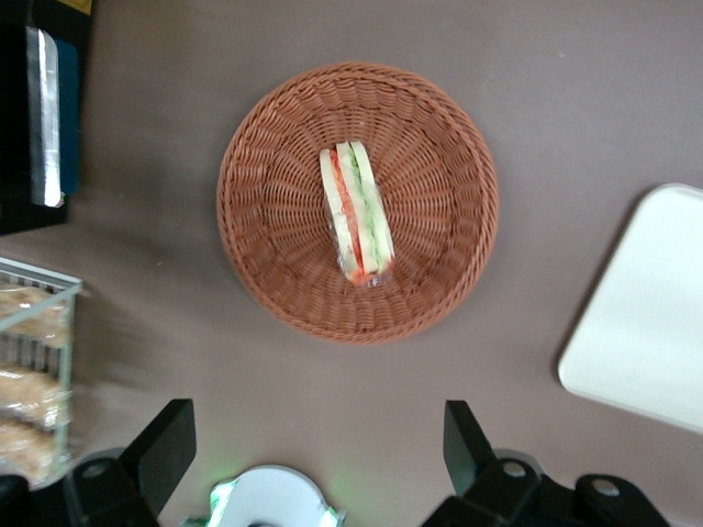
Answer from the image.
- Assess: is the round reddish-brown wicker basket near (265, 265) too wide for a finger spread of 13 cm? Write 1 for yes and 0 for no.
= 1
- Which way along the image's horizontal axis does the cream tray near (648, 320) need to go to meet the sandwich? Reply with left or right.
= left
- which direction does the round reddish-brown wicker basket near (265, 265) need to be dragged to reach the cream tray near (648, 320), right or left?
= right
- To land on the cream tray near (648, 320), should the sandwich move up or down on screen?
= down
